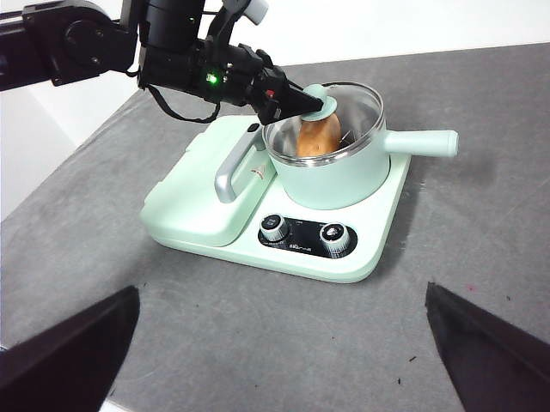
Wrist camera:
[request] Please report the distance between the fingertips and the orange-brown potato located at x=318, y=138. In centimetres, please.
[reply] 38.8cm
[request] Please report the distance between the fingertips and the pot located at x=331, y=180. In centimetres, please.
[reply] 35.8cm
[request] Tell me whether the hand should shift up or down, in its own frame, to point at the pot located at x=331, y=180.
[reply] down
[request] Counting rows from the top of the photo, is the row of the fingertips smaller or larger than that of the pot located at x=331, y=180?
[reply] larger
